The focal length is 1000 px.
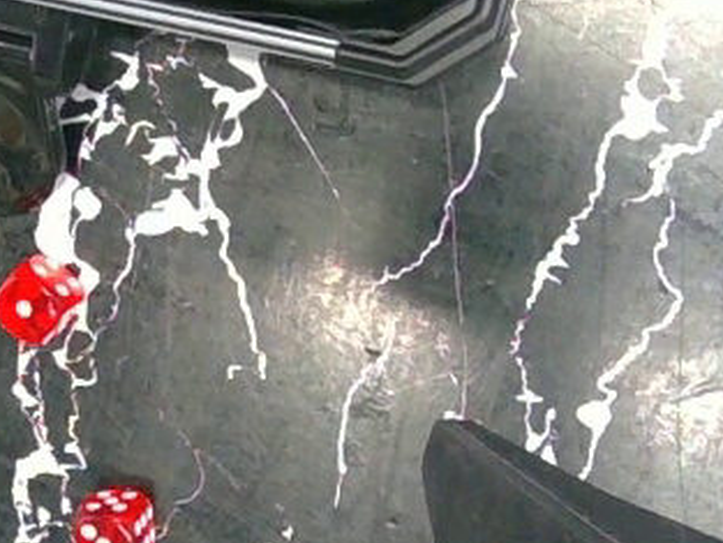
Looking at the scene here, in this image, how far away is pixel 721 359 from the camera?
243mm

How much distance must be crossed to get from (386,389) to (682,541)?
6.17 inches

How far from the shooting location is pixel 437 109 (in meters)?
0.239

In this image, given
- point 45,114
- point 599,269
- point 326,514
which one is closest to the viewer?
point 45,114

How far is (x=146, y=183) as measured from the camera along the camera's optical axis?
0.252 metres

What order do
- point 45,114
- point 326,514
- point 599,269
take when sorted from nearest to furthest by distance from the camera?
point 45,114
point 599,269
point 326,514

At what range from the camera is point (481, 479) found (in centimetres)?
13.0

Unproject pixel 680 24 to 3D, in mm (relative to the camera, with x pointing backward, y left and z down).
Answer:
(-229, -65, -52)

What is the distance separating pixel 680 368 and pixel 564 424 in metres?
0.028

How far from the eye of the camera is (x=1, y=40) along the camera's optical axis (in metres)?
0.206

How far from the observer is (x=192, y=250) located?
254 millimetres

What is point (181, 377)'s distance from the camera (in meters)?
0.263

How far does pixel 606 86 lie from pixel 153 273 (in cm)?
11.6

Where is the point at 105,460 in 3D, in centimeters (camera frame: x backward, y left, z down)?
(-27.1, 7.2, 5.3)

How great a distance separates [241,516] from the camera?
0.882 ft

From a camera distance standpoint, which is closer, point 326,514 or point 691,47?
point 691,47

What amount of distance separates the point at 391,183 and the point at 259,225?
3.4 cm

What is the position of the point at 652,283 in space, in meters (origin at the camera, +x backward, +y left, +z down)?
(-0.242, -0.063, 0.003)

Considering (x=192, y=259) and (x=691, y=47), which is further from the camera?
(x=192, y=259)

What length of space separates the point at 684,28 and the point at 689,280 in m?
0.054

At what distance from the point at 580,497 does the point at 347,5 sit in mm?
114

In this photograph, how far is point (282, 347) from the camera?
0.843 ft
